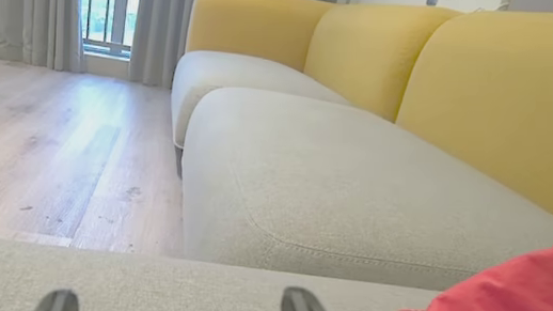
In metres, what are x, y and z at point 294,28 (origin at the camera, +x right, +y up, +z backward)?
(0.069, 0.613, -2.812)

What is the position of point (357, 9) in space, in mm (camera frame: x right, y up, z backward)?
(320, 600, -2460)

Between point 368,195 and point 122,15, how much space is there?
10.969ft

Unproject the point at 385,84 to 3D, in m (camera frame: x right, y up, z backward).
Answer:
(0.332, 0.212, -1.815)

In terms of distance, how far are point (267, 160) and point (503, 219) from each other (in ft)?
1.11

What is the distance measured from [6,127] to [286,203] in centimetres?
164.7

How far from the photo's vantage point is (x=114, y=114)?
253.8 cm

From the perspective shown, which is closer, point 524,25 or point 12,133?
point 524,25

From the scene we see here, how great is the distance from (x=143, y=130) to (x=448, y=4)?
1.31m

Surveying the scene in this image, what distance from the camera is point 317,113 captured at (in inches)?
51.54

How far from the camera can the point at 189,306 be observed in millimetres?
324

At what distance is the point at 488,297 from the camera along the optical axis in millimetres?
288

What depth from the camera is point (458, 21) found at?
1594 millimetres

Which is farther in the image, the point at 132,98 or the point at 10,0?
the point at 10,0

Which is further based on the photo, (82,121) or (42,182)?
(82,121)

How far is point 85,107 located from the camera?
8.349 feet

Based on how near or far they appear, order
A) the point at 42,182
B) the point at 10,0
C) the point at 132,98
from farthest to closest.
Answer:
the point at 10,0
the point at 132,98
the point at 42,182

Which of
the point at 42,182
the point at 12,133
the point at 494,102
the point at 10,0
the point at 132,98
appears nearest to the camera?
the point at 494,102

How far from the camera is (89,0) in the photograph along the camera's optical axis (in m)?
3.63

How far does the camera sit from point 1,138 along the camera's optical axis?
1.78 meters

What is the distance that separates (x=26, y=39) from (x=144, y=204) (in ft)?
8.08

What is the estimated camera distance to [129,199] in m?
1.51

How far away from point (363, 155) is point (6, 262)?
0.70 m
